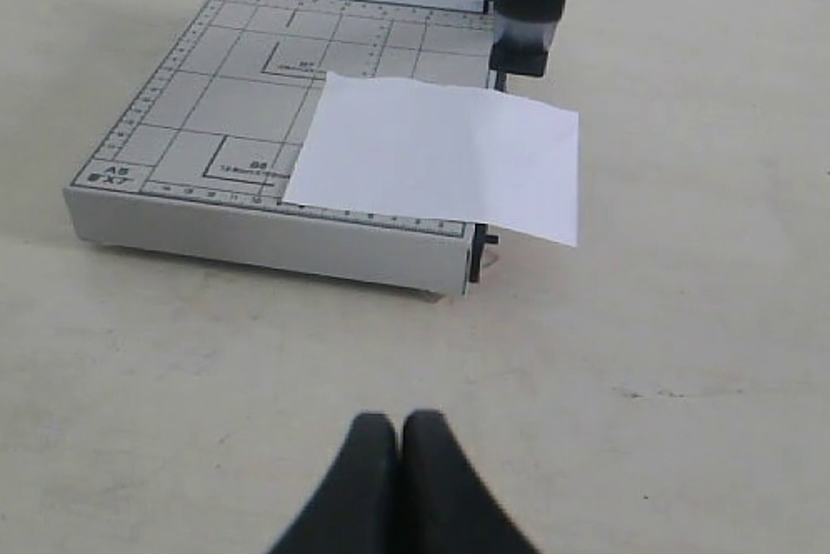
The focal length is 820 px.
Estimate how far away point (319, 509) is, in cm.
8.9
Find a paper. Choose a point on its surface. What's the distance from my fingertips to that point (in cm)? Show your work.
Where the fingertips would meet: pixel (400, 474), depth ≈ 12.1 cm
Paper: pixel (395, 147), depth ≈ 38.4 cm
Forward = object depth - fingertip depth = 38.4 - 12.1 = 26.3 cm
Right of the fingertips ≈ -0.2 cm
Down from the fingertips ≈ -7.7 cm
Distance = sqrt(forward^2 + right^2 + down^2) = sqrt(26.3^2 + (-0.2)^2 + (-7.7)^2) = 27.4 cm
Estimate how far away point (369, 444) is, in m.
0.104
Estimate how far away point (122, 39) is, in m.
0.527
